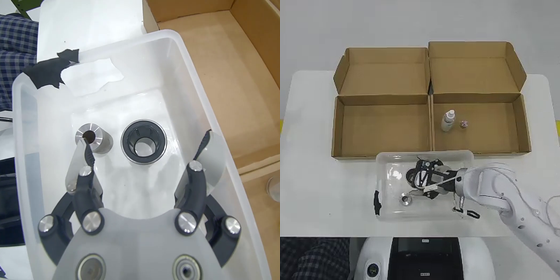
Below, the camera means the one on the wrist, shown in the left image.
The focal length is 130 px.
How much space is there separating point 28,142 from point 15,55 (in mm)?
412

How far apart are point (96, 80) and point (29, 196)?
0.150 m

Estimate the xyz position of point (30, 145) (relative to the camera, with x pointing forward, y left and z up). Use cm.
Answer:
(13.9, 12.0, -0.6)

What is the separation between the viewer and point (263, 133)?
0.624 feet

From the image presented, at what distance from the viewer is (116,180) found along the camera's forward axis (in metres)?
0.203

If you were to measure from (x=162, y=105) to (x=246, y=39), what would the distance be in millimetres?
234

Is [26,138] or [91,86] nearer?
[26,138]

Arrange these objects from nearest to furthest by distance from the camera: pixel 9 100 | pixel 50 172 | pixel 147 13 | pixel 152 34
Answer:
pixel 152 34
pixel 50 172
pixel 147 13
pixel 9 100

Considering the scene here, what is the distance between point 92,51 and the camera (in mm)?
132

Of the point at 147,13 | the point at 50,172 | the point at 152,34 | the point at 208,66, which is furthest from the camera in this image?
the point at 208,66

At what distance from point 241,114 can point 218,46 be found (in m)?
0.146

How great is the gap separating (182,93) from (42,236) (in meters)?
0.170

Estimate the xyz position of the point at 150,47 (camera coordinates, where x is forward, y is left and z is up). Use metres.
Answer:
(0.139, -0.011, 0.107)

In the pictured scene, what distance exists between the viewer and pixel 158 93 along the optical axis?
219mm

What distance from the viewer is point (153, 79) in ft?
0.648

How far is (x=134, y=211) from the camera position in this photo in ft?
0.633

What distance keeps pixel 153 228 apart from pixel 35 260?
0.396ft

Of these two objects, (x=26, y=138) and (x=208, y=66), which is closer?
(x=26, y=138)

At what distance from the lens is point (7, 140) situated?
54.6 cm

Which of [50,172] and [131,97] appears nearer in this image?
[50,172]

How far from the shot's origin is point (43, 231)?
69 mm

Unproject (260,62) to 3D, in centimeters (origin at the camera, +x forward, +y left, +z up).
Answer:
(21.1, -23.4, 14.9)

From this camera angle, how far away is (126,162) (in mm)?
206
